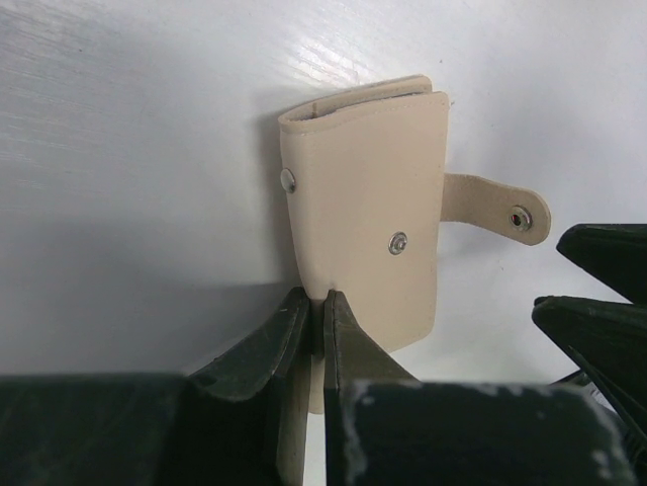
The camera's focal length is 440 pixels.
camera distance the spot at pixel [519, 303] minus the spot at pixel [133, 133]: 7.7 in
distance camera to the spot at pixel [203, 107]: 4.4 in
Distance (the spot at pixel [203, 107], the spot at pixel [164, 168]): 0.7 in
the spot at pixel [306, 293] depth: 5.6 in
